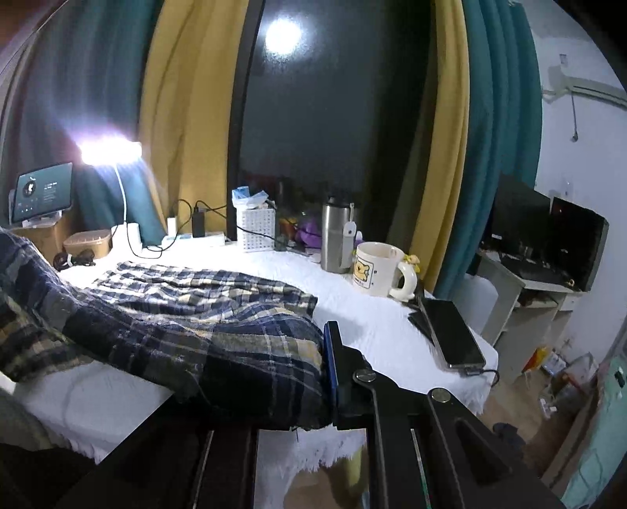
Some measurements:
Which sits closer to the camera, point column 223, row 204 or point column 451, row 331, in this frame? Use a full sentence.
Of point column 223, row 204 and point column 451, row 331, the camera is closer to point column 451, row 331.
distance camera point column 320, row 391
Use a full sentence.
Point column 320, row 391 has a depth from the camera of 8.1 centimeters.
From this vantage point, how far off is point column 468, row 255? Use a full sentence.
The distance from the camera to point column 468, row 255 is 78.2 centimeters.
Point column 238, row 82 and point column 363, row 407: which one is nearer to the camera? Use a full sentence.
Point column 238, row 82 and point column 363, row 407 differ in depth, and the closer of them is point column 363, row 407.
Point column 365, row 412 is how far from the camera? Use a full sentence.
In camera coordinates, point column 365, row 412 has a depth of 6.4 centimeters.
